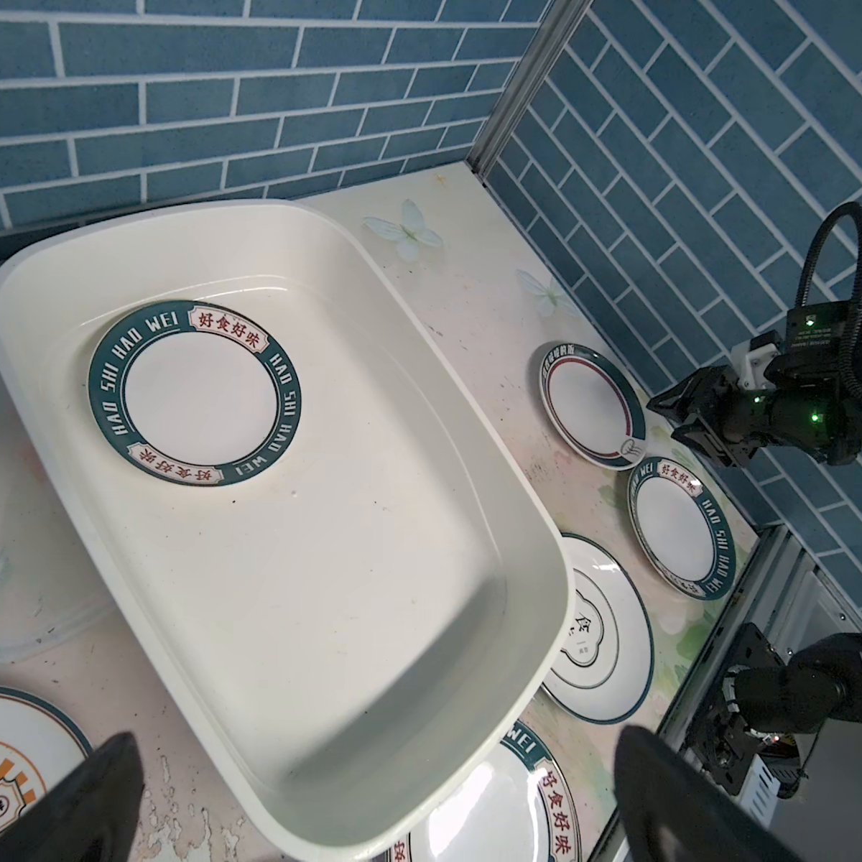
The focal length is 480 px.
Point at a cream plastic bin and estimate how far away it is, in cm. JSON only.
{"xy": [344, 597], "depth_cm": 42.3}
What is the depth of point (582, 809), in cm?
44.5
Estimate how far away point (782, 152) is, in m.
0.572
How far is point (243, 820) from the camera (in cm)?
34.3
